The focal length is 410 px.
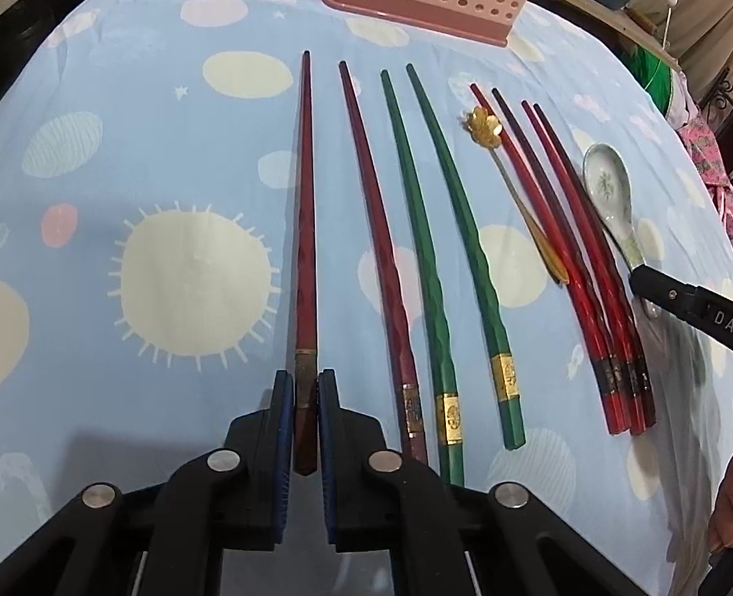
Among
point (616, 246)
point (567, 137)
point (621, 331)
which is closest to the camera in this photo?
point (621, 331)

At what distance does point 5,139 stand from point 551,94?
1.325ft

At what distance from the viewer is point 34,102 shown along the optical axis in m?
0.16

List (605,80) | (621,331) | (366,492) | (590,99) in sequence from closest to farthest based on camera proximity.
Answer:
1. (366,492)
2. (621,331)
3. (590,99)
4. (605,80)

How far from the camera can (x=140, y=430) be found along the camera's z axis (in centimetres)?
11.8

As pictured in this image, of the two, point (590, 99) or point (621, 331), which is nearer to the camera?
point (621, 331)

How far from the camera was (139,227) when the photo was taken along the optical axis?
5.79 inches

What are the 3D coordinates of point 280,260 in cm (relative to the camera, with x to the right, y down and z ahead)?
(-3.4, -1.5, 16.0)

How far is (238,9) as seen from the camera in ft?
0.77

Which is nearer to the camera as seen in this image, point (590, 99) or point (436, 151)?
point (436, 151)

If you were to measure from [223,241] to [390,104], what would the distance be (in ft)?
0.44

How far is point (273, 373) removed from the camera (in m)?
0.14

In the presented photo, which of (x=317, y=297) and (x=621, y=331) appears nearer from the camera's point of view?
(x=317, y=297)

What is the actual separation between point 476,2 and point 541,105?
0.363 ft

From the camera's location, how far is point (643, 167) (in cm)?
30.0

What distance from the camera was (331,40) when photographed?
0.789ft

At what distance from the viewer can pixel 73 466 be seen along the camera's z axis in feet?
0.34

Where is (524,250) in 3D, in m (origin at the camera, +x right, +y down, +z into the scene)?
(0.084, -0.023, 0.203)

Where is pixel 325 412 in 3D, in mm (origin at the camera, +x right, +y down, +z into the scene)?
(-9, 28, 97)

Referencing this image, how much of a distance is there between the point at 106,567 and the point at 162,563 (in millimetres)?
12

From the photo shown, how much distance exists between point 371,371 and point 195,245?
85mm

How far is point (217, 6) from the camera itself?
23.1 cm

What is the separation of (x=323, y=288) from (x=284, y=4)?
9.53 inches
